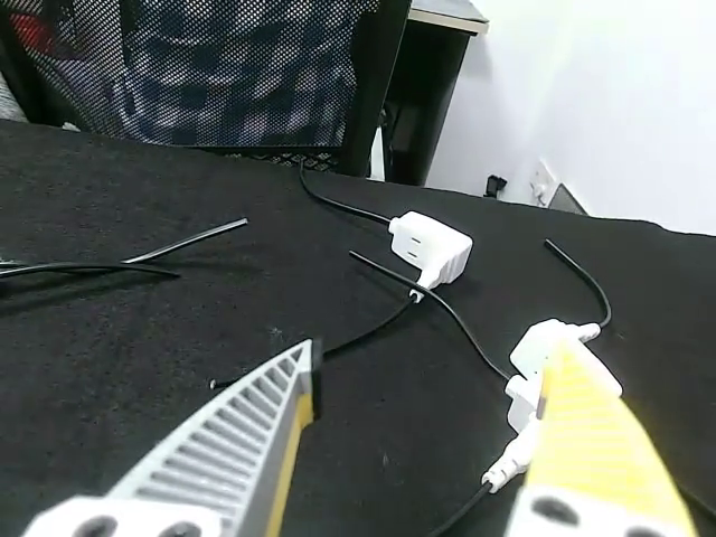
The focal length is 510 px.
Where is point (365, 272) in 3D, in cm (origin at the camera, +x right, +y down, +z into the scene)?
(1.2, 0.6, 32.0)

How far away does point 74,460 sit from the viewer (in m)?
0.19

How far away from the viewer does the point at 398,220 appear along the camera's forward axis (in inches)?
13.20

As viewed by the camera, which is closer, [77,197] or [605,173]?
[77,197]

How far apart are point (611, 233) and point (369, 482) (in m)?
0.33

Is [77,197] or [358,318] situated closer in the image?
[358,318]

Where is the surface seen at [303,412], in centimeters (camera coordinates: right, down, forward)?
(-0.9, 3.3, 11.2)

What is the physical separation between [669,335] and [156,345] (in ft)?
1.02

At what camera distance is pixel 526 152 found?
164.7 centimetres

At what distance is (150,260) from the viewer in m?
0.29

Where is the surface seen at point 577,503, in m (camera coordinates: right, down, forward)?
(0.034, 0.035, 0.074)

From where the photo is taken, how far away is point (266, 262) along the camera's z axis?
31.1cm

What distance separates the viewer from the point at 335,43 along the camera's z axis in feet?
1.73

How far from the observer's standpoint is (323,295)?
0.966 feet

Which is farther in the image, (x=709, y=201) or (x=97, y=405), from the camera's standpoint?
(x=709, y=201)

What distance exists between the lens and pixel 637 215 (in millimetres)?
1077

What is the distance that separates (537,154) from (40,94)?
1.38 metres

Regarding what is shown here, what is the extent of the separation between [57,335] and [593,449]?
0.23m

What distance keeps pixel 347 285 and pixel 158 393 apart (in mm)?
125

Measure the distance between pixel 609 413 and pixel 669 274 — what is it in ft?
1.16

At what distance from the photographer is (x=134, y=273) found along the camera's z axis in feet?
0.92

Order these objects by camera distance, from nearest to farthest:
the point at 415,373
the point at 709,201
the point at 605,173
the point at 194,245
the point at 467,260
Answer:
the point at 415,373 < the point at 194,245 < the point at 467,260 < the point at 709,201 < the point at 605,173

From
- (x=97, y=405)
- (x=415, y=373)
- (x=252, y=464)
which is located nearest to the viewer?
(x=252, y=464)
